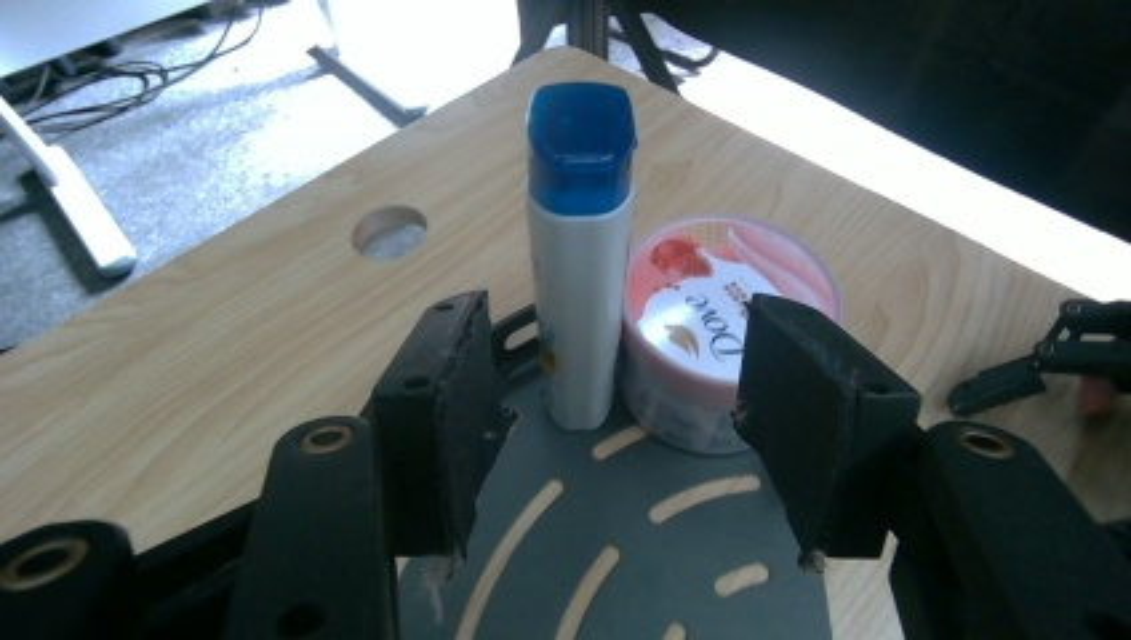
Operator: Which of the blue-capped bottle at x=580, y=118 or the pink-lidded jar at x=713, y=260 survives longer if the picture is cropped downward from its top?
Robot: The pink-lidded jar.
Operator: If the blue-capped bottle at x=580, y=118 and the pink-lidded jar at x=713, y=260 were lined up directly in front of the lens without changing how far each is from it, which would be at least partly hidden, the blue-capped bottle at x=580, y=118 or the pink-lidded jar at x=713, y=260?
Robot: The pink-lidded jar.
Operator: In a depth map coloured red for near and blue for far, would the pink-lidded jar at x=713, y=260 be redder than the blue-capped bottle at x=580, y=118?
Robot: No.
